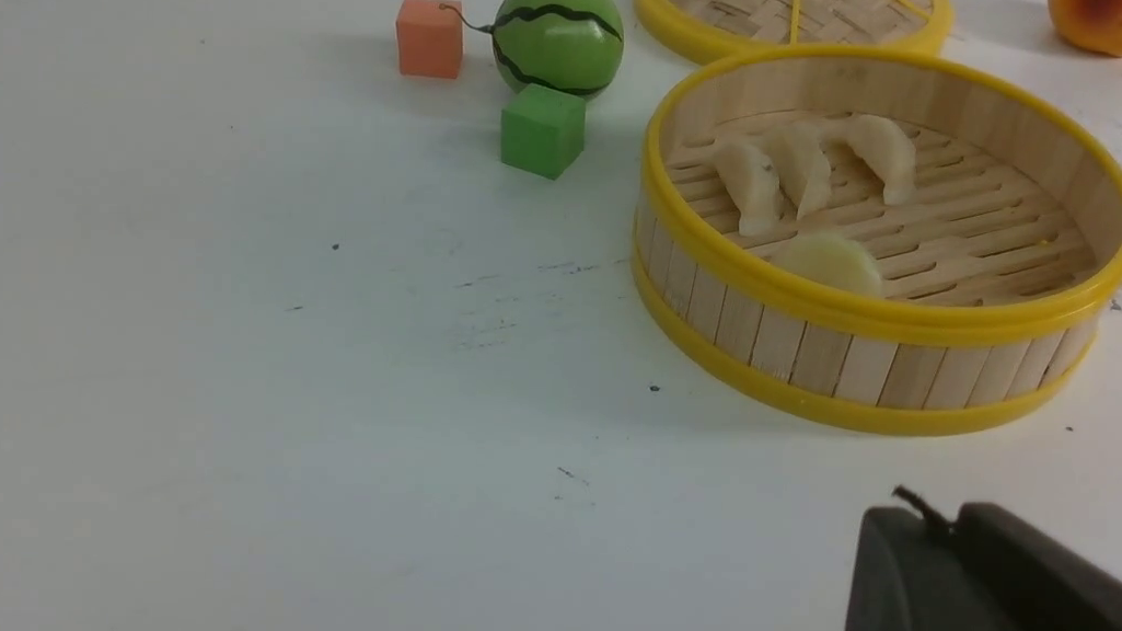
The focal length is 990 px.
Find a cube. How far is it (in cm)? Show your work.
Location: (543, 116)
Opposite edges: (500, 120), (584, 142)
Apparent size = √((584 − 500)² + (142 − 120)²) = 87 px
Physical size ≈ 4.9 cm
Distance from the camera = focal length × physical size ÷ apparent size = 990 × 4.9 ÷ 87 = 55.8 cm
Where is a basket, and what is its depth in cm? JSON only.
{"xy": [933, 359], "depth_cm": 38.3}
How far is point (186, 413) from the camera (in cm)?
40.7
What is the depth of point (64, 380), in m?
0.418
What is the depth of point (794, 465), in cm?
40.1
